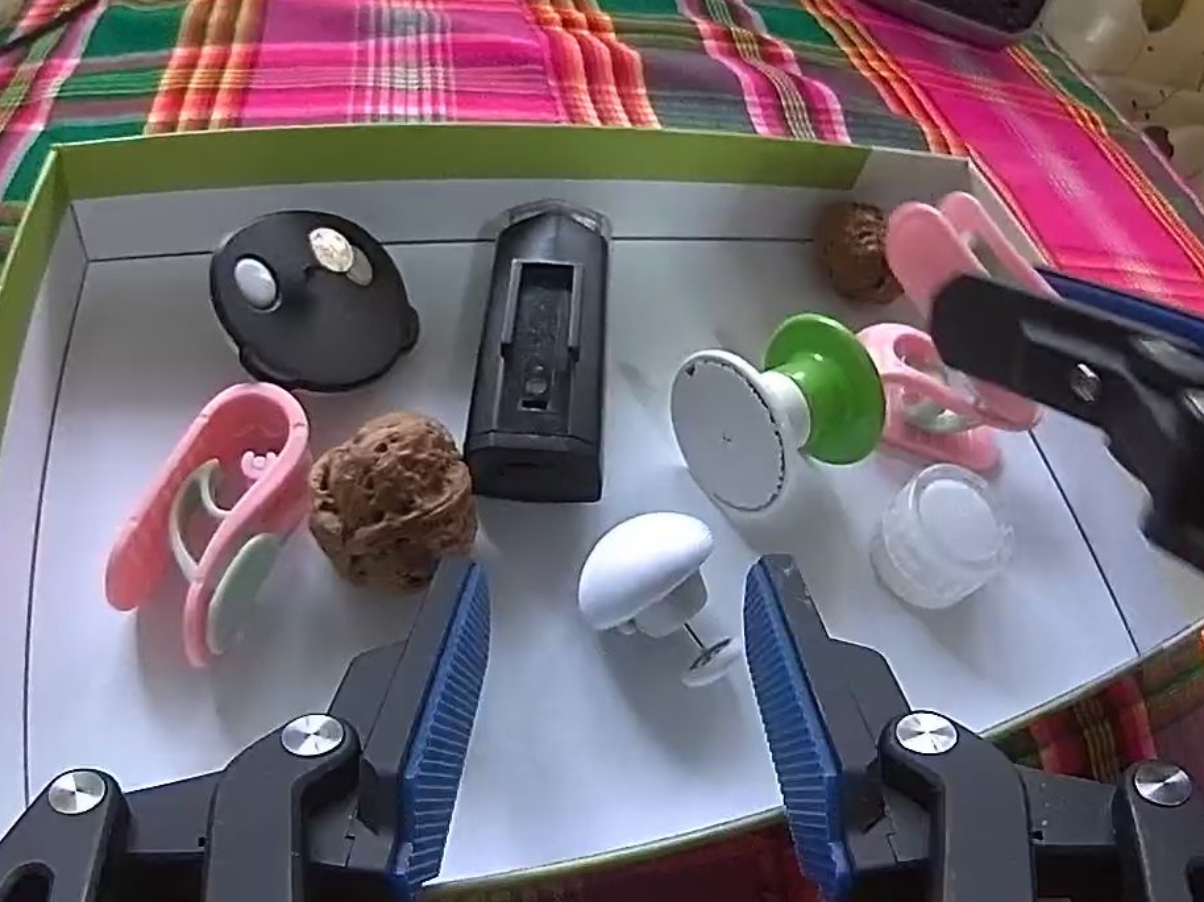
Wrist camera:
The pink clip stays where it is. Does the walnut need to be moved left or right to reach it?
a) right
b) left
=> b) left
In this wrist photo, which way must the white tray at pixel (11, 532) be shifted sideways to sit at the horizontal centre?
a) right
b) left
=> a) right
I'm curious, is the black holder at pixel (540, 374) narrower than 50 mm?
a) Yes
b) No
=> a) Yes
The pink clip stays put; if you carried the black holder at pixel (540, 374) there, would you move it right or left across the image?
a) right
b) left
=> b) left
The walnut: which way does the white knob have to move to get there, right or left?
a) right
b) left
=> b) left
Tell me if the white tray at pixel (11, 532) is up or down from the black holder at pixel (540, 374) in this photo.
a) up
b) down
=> b) down
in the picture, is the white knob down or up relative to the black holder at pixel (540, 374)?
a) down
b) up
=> a) down
